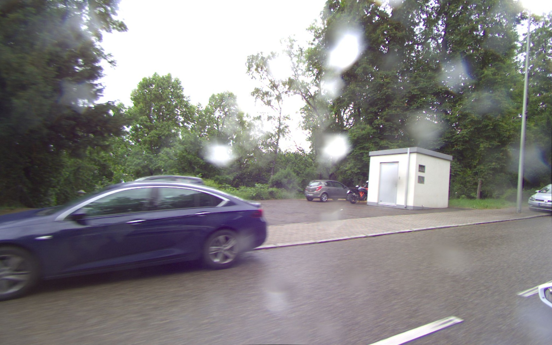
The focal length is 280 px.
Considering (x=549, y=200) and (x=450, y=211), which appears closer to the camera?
(x=450, y=211)

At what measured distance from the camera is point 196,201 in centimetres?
475

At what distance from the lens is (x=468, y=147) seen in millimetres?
19366

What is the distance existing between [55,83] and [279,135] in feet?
69.3

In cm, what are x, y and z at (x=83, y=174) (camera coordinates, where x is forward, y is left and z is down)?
(2521, 1735, 0)

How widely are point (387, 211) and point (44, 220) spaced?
11.6 metres

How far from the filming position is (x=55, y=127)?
10.3m

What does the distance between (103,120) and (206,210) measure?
8.26 metres

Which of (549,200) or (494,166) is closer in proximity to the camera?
(549,200)

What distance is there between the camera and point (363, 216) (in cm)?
1065

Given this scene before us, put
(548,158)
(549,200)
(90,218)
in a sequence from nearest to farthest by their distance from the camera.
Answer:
(90,218) < (549,200) < (548,158)

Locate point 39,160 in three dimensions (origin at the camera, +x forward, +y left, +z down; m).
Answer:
(16.33, 13.75, -0.78)

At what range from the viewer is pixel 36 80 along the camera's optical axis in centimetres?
730

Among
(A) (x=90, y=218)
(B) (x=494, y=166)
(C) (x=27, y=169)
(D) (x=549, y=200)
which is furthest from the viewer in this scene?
(B) (x=494, y=166)

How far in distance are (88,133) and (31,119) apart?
91.2 inches

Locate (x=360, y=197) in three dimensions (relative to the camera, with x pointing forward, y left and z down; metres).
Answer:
(18.61, -5.42, 1.43)

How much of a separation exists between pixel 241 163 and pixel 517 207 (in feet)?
85.5

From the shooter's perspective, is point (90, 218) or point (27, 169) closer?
point (90, 218)

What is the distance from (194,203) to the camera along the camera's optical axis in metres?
4.83

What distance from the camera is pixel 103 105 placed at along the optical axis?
10898mm

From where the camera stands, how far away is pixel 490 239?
702 centimetres

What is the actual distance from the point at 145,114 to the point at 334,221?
3598 centimetres

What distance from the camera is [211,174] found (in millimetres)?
28642
